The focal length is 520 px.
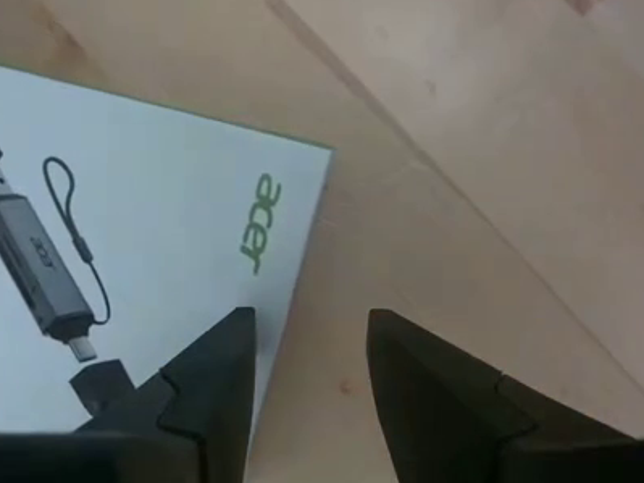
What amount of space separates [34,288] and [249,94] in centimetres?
6.7

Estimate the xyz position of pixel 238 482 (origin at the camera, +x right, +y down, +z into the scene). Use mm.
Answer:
(-13, 38, 82)

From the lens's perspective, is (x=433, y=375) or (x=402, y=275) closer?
(x=433, y=375)

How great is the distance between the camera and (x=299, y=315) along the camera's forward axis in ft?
0.41

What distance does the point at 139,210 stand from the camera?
0.11 m

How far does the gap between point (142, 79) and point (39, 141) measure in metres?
0.03

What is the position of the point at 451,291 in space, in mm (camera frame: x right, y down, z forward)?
(29, 11, 124)

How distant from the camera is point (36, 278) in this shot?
112 mm

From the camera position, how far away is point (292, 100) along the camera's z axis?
123mm

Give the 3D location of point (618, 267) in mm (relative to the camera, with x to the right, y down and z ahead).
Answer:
(65, 6, 122)

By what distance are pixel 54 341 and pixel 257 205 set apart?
0.185 feet

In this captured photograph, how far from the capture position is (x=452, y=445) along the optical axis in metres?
0.07

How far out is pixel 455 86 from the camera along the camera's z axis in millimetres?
121

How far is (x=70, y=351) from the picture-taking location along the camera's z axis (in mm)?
113

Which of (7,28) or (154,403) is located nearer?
(154,403)

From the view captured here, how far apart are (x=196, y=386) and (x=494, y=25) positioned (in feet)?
0.33

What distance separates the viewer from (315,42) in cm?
12.2

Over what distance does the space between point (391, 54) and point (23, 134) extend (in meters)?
0.09

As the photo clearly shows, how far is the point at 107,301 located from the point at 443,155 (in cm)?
8.2

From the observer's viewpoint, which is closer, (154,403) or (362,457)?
(154,403)

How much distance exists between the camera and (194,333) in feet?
0.37
